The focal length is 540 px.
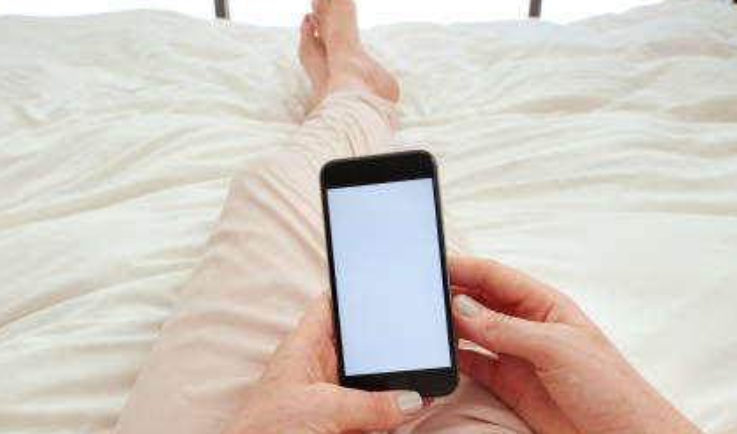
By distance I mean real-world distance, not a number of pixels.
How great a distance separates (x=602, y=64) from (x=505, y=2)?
7.23ft

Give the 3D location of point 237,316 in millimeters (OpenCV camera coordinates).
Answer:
(-108, 81, 447)

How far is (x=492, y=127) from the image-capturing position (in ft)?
2.80

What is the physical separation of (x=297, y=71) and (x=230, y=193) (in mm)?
569

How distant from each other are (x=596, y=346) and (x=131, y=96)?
86 centimetres

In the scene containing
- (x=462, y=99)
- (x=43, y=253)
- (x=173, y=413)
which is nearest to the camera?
(x=173, y=413)

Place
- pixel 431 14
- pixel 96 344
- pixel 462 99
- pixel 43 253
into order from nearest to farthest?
1. pixel 96 344
2. pixel 43 253
3. pixel 462 99
4. pixel 431 14

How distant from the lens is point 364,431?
43 centimetres

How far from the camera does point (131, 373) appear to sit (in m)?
0.46

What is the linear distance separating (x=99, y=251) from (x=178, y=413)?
0.26 m

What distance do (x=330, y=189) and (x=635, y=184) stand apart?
48 centimetres

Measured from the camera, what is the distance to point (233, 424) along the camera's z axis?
36cm

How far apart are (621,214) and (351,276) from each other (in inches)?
15.4

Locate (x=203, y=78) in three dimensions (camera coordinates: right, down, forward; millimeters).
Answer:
(-315, -265, 1018)

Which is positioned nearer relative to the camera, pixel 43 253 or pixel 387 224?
pixel 387 224

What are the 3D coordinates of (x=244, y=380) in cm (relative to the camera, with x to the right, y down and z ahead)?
(-9, 12, 41)

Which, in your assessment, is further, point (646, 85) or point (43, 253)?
point (646, 85)

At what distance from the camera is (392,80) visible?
96 cm

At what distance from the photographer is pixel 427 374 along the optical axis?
43cm

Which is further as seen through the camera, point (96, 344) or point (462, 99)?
point (462, 99)

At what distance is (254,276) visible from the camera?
0.48 meters

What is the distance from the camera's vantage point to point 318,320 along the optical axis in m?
0.42

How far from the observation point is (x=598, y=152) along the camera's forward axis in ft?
2.52
